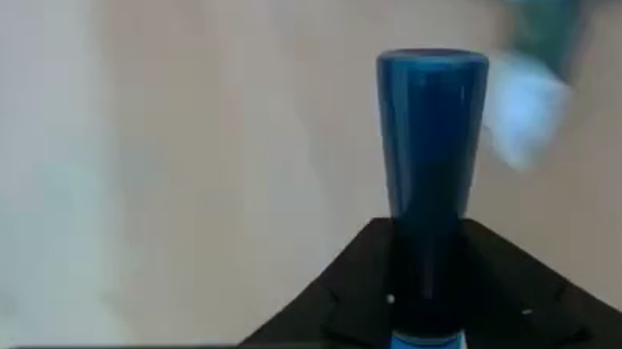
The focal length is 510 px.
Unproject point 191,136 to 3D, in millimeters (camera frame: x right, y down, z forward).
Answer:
(-39, -13, 175)

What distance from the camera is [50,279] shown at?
0.189 m

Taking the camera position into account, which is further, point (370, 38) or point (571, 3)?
point (370, 38)

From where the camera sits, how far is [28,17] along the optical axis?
20.0 cm

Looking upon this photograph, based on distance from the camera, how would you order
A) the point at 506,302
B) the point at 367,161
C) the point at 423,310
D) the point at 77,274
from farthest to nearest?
1. the point at 77,274
2. the point at 367,161
3. the point at 423,310
4. the point at 506,302

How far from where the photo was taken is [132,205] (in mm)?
181

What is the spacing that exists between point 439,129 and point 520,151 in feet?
0.225

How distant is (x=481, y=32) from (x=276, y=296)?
10.3 centimetres

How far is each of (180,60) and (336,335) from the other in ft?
0.457

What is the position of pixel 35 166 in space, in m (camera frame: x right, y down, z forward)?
(-0.098, -0.003, 0.194)

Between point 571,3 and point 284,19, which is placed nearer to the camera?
point 571,3

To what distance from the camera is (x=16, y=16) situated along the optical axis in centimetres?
20.2

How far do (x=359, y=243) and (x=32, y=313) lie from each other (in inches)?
5.80

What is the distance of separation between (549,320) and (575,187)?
0.088 m

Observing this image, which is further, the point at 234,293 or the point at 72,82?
the point at 72,82

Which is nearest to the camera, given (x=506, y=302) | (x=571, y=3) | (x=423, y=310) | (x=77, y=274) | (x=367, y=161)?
(x=506, y=302)

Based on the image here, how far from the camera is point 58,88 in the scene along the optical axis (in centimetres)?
19.4

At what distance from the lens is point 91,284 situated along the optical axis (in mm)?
183

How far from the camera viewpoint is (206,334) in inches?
6.65

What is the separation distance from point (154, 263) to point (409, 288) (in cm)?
11.0

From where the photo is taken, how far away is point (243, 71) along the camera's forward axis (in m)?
0.171

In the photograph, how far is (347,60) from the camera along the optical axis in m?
0.160

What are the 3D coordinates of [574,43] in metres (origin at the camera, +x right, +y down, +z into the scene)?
(0.070, -0.035, 0.126)
